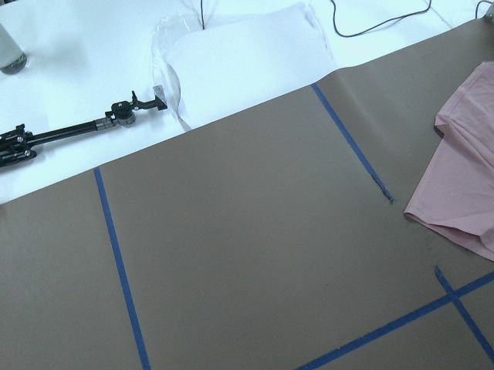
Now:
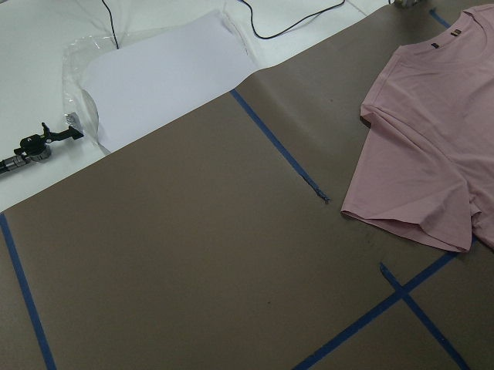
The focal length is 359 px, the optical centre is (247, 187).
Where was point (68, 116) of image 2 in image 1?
[156, 87]
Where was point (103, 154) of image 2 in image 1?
[183, 128]
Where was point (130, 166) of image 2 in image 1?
[212, 142]
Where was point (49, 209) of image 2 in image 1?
[137, 170]
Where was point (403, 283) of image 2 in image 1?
[455, 288]
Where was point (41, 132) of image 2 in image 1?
[130, 100]
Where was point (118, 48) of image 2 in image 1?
[204, 29]
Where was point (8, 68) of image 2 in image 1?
[102, 35]
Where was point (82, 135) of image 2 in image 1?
[166, 107]
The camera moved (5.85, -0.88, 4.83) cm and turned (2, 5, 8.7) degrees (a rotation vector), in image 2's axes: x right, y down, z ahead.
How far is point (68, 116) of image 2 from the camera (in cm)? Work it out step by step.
Match in image 1: (156, 87)
Lens distortion: small
With the camera's turn undone = (156, 87) rotated by (-2, -5, -8.7) degrees = (109, 115)
Parallax in x = 109 - 68 = 41 px
Pixels from centre = 109 - 247 = -138 px
Depth = (focal length × move right - pixels from centre × move ahead) / parallax = (359 × 5.85 - (-138) × 4.83) / 41 = (2100.15 - (-666.54)) / 41 = 2766.69 / 41 = 67.5 cm
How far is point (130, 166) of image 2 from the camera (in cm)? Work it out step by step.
Match in image 1: (212, 142)
Lens distortion: small
With the camera's turn undone = (212, 142) rotated by (-2, -5, -8.7) degrees = (175, 162)
Parallax in x = 175 - 130 = 45 px
Pixels from centre = 175 - 247 = -72 px
Depth = (focal length × move right - pixels from centre × move ahead) / parallax = (359 × 5.85 - (-72) × 4.83) / 45 = (2100.15 - (-347.76)) / 45 = 2447.91 / 45 = 54.4 cm
